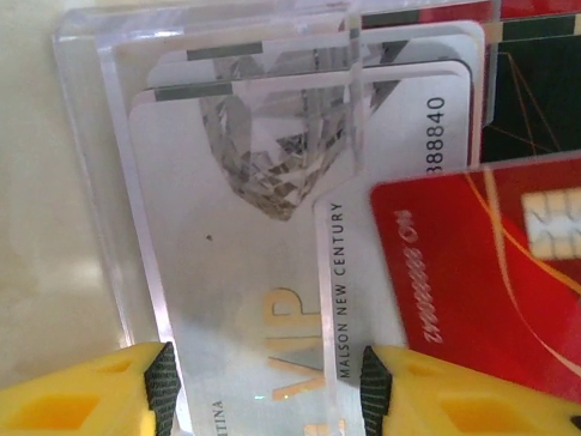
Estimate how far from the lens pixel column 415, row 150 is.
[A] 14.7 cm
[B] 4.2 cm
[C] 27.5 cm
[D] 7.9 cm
D
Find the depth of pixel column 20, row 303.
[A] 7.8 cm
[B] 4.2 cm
A
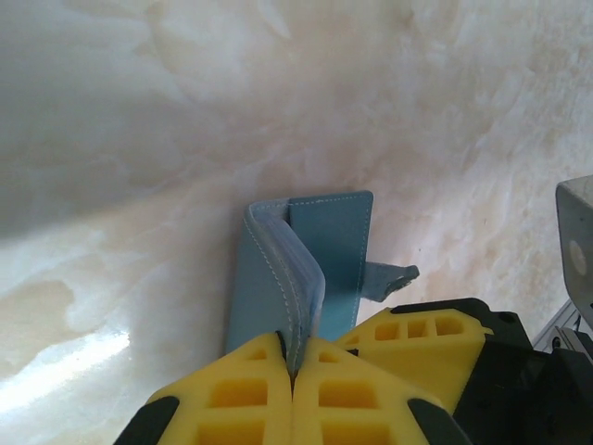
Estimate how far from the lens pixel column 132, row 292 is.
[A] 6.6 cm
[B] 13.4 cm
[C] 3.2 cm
B
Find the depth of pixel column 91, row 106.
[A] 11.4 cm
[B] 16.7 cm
A
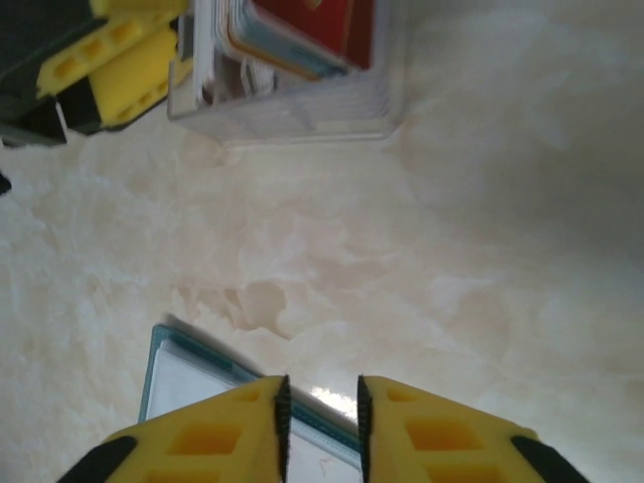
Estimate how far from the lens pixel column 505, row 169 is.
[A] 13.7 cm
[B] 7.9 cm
A
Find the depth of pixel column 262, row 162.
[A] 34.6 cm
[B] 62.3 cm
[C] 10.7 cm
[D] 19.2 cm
D
